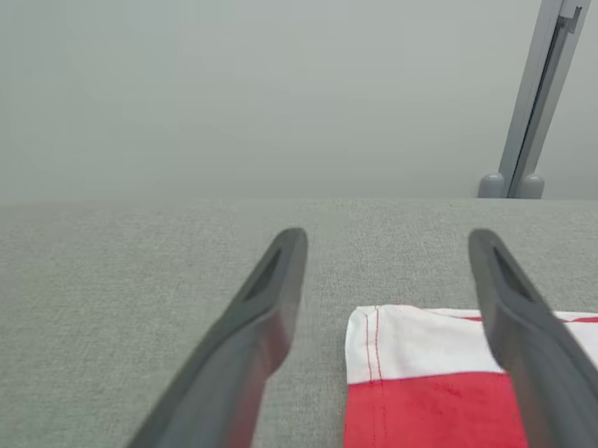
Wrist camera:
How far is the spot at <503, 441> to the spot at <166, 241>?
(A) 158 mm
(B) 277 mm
B
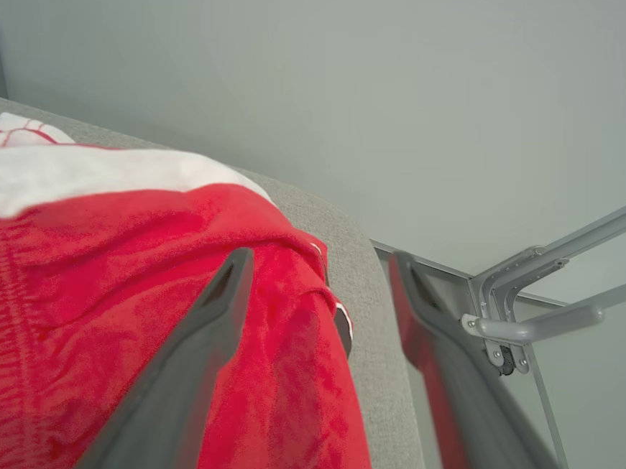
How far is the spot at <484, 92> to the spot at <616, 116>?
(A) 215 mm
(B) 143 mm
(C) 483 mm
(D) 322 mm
A
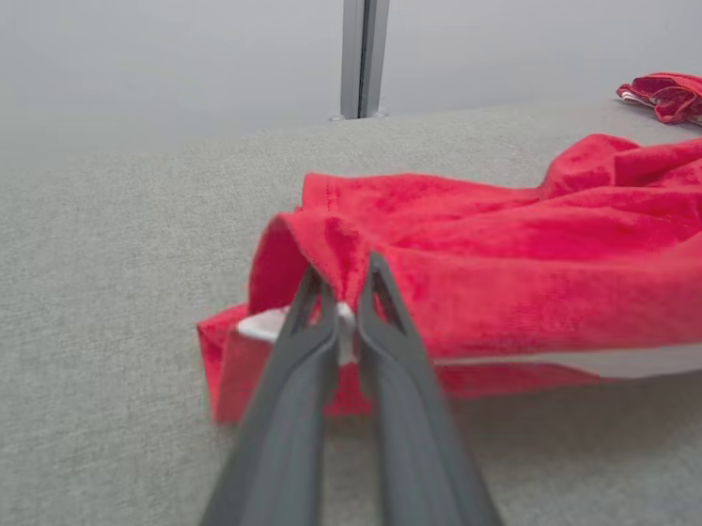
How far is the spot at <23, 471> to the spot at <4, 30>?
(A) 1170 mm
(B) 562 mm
B
